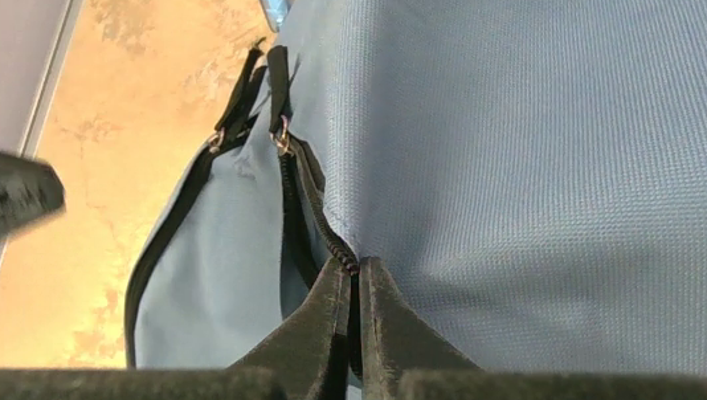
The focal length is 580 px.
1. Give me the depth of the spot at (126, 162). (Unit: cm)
approx. 49.2 cm
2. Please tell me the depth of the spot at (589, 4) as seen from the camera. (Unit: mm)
approx. 184 mm
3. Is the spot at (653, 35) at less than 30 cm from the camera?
yes
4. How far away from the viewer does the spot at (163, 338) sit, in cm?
approx. 32.0 cm
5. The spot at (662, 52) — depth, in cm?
approx. 16.2 cm
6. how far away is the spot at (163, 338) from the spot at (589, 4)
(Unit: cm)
approx. 26.7 cm
